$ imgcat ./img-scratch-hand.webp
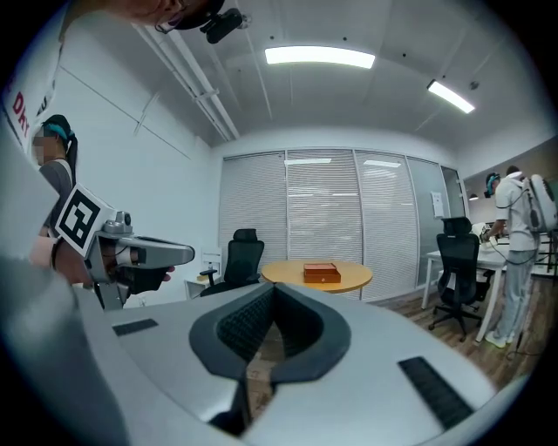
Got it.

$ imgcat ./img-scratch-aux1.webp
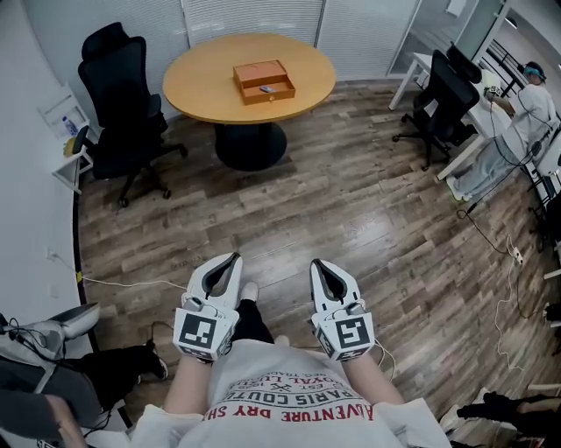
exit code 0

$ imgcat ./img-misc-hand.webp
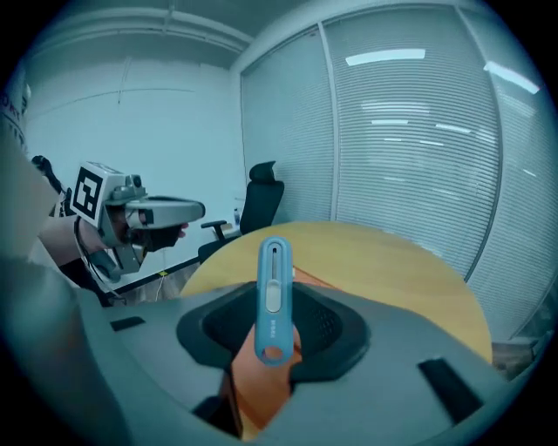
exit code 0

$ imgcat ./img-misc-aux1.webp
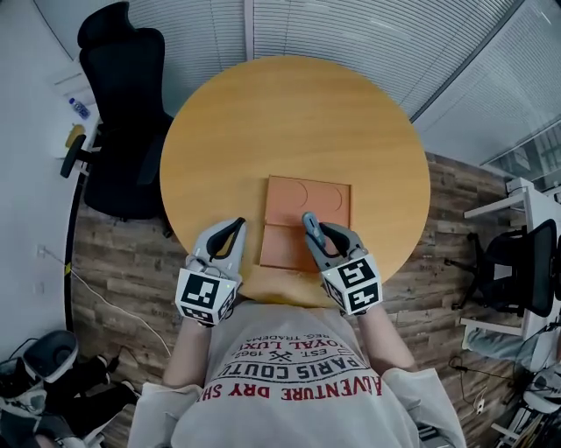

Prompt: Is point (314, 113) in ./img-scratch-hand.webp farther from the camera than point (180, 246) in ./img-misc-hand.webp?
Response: yes

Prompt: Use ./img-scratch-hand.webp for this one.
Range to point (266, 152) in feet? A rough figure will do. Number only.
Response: 7

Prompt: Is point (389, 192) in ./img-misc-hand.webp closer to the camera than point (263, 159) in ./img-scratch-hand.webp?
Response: yes

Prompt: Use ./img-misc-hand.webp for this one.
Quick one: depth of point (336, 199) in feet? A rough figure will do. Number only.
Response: 3

